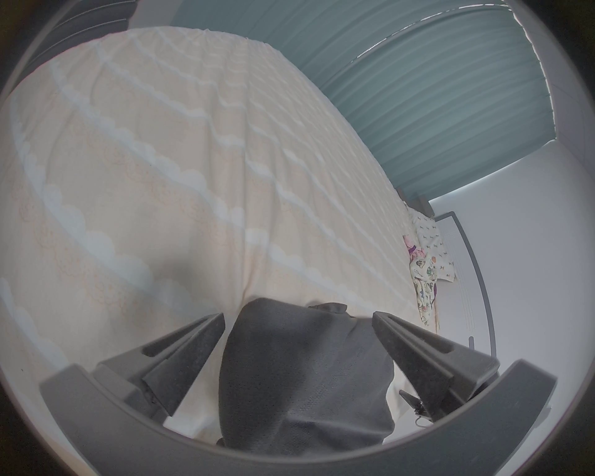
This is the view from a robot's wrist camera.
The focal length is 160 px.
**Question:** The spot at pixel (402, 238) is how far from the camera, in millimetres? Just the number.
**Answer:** 690

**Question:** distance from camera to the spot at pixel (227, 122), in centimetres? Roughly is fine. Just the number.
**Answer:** 15

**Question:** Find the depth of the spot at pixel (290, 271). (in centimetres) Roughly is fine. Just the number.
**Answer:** 15

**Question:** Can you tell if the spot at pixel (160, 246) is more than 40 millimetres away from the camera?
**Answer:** Yes

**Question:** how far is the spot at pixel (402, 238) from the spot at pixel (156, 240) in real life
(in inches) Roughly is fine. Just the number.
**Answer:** 34

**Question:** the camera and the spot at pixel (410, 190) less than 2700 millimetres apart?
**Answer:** Yes

